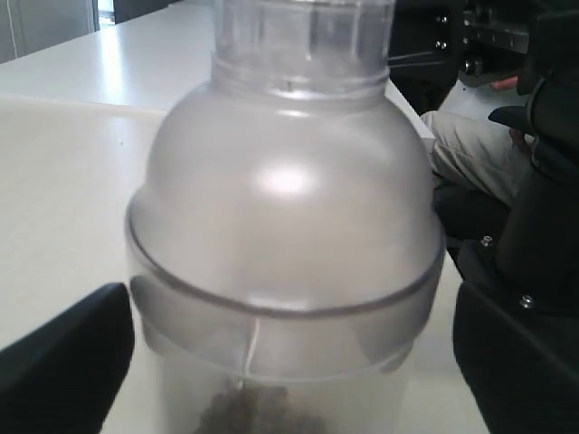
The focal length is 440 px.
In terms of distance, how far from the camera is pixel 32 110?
639 millimetres

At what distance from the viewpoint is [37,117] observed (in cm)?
62.0

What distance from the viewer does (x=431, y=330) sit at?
316mm

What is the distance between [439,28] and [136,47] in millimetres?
1034

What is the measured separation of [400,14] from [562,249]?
0.184m

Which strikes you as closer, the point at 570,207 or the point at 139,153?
the point at 570,207

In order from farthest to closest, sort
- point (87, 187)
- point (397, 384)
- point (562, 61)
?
point (87, 187), point (397, 384), point (562, 61)

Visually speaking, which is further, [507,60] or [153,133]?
[153,133]

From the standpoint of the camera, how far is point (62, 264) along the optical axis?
34.4cm

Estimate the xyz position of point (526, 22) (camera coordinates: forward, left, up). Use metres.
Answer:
(0.191, -0.101, 0.074)

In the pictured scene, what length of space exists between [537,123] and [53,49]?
3.369 ft

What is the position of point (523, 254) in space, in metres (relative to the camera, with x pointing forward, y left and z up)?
(0.309, -0.162, -0.040)

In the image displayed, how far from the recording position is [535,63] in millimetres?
174

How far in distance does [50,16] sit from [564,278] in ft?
5.776

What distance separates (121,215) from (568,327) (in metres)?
0.369

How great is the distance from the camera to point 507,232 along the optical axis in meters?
0.328

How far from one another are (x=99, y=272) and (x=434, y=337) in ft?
0.817

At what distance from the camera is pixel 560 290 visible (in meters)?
0.299

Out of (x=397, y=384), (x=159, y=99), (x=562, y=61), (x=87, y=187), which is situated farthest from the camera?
(x=159, y=99)

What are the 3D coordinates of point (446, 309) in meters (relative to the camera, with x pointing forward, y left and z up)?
(0.337, -0.119, -0.085)

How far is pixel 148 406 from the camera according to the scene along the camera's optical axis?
24.3 cm

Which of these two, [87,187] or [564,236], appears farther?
[87,187]

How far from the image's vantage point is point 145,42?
1172mm
